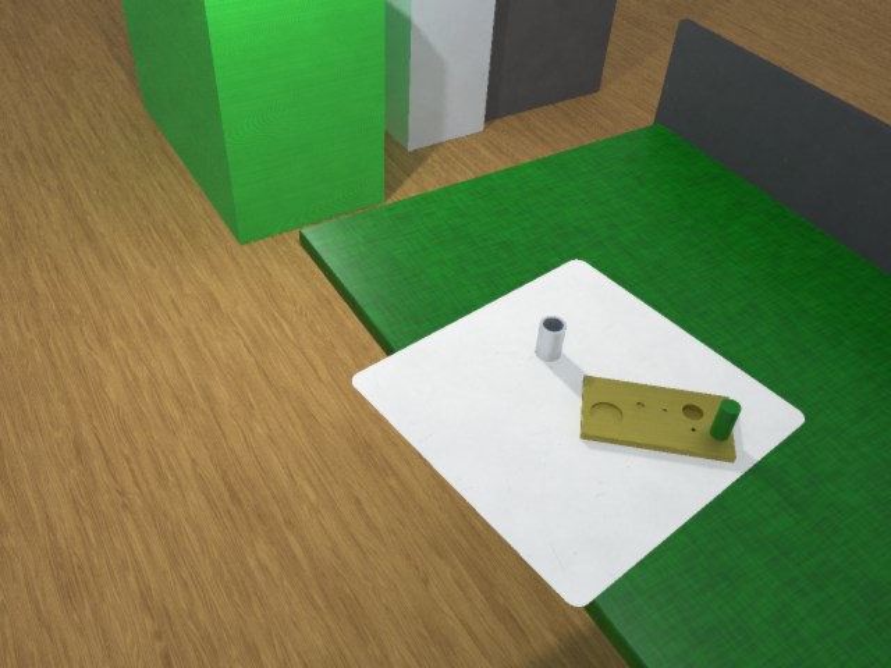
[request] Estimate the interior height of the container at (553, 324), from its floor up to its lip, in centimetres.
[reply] about 4.6 cm
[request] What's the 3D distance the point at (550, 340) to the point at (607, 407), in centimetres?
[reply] about 11.0 cm
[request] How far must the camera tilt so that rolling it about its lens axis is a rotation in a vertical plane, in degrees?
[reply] about 43°
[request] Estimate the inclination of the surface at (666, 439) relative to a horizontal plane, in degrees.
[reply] about 2°
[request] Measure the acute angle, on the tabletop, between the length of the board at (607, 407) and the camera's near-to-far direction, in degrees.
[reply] about 84°
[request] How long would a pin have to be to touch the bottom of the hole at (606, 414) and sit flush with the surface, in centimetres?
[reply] about 0.4 cm
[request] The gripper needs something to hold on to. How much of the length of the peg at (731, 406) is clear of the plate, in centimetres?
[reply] about 4.8 cm
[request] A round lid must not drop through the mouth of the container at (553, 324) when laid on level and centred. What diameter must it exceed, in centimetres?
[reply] about 2.7 cm
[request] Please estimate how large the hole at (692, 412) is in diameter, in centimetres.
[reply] about 2.6 cm
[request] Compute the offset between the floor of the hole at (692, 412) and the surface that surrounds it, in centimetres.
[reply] about 0.9 cm
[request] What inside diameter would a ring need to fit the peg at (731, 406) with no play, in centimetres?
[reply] about 2.4 cm
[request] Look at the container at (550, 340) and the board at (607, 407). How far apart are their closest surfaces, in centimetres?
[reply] about 4.6 cm
